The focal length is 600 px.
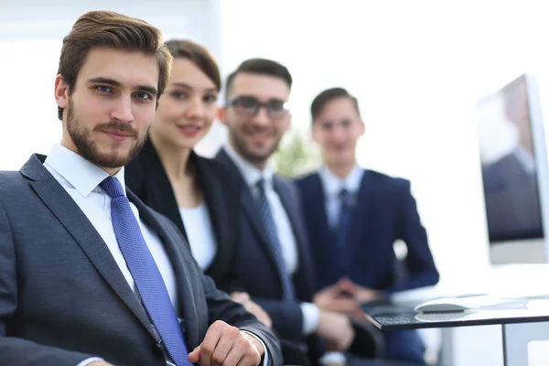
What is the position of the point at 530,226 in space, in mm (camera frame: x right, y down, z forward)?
(1061, 180, 2480)

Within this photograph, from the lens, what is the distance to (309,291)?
9.22 feet

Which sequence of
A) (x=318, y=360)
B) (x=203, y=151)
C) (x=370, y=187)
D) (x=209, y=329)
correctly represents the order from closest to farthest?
1. (x=209, y=329)
2. (x=318, y=360)
3. (x=370, y=187)
4. (x=203, y=151)

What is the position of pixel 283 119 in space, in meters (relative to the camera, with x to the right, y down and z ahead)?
(0.04, -0.32, 3.03)

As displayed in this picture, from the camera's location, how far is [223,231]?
231 cm

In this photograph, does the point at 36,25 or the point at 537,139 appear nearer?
the point at 537,139

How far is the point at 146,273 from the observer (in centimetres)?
152

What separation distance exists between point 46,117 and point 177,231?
2.26m

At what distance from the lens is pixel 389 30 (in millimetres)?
6043

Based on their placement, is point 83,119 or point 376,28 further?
point 376,28

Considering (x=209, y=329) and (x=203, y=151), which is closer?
(x=209, y=329)

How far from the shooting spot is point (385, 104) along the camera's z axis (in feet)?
21.9

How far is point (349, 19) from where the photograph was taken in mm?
6102

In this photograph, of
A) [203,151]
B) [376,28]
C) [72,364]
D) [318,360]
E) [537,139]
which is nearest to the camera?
[72,364]

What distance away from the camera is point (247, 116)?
2971mm

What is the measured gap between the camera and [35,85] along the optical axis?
151 inches

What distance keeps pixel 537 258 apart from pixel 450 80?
11.4 ft

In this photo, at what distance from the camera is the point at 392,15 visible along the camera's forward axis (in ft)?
19.4

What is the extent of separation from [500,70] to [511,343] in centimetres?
320

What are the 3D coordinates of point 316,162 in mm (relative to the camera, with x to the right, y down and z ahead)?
(789, -390, 11328)

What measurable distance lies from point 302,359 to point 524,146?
4.11ft

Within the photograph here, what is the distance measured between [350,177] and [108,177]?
2082mm

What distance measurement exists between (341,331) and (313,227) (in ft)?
2.53
